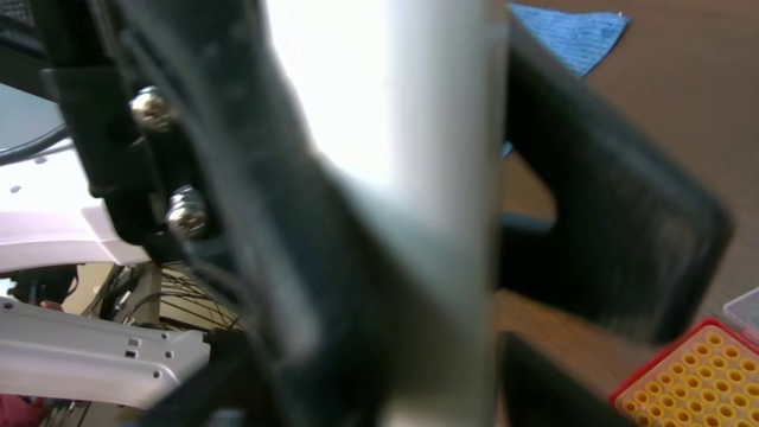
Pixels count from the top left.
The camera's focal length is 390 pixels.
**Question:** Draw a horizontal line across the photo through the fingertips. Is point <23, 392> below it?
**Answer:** yes

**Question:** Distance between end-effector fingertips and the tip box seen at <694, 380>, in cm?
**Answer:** ~23.6 cm

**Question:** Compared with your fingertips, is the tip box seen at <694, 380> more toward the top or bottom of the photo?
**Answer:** bottom

